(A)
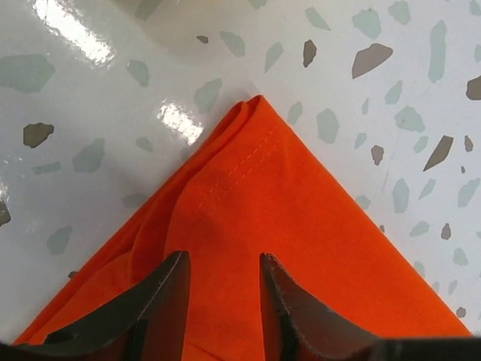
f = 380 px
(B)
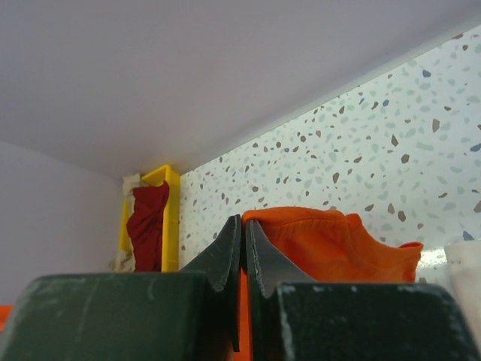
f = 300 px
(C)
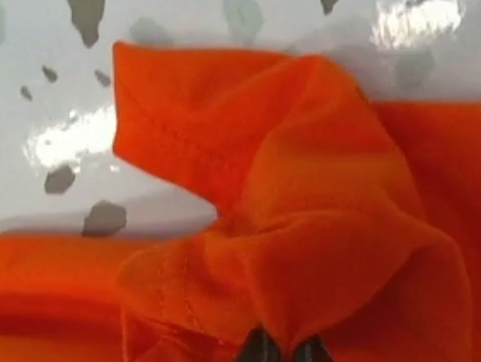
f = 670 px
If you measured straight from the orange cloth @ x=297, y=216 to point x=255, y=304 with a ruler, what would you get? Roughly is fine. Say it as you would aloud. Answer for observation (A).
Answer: Five centimetres.
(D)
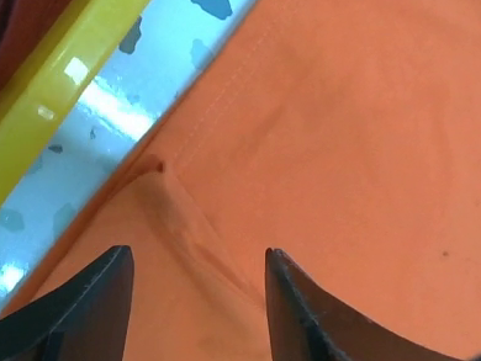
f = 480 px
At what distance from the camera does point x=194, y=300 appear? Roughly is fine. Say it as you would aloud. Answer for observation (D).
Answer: Twenty-two centimetres.
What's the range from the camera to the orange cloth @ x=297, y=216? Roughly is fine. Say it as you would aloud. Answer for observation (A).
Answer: Nineteen centimetres.
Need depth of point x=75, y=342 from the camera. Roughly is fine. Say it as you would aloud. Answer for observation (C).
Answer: Twenty-two centimetres.
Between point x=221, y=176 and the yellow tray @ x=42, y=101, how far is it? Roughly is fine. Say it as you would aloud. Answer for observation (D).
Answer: Ten centimetres.
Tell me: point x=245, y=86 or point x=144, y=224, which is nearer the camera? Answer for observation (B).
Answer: Point x=245, y=86.
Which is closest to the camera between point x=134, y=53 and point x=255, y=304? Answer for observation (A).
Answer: Point x=134, y=53.
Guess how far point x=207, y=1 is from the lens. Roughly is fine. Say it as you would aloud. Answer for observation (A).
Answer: Seventeen centimetres.
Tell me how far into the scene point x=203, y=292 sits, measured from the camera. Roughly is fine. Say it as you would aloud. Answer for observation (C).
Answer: Sixteen centimetres.
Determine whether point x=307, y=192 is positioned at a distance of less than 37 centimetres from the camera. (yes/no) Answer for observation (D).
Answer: Yes.
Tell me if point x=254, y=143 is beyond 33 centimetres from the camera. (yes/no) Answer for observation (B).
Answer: Yes.
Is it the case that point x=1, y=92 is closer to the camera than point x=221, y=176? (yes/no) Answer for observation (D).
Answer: Yes.
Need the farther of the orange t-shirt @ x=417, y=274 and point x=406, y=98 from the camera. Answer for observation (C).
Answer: Point x=406, y=98.
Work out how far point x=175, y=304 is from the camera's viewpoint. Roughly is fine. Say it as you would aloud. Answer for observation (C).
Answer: Seventeen centimetres.
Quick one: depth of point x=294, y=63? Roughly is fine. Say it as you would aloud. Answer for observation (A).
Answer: Eighteen centimetres.
